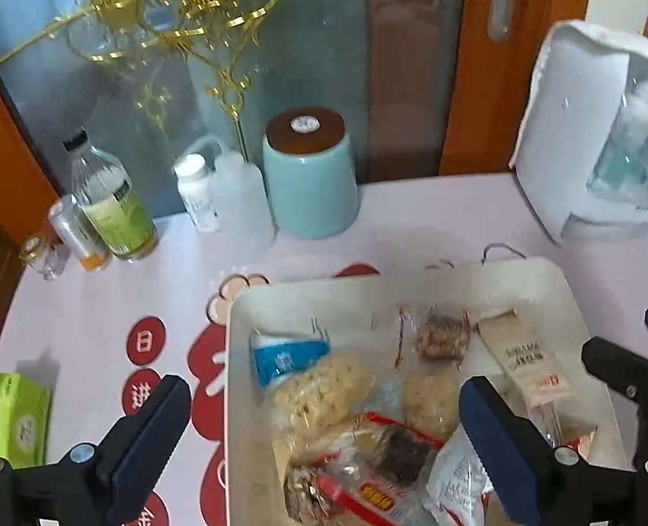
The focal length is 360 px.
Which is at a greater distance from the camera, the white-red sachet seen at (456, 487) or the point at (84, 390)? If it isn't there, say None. the point at (84, 390)
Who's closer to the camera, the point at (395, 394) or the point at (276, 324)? the point at (395, 394)
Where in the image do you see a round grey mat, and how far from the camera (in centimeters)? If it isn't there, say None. None
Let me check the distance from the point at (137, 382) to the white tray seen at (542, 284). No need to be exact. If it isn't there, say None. 43 cm
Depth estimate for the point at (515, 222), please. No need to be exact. 44 cm
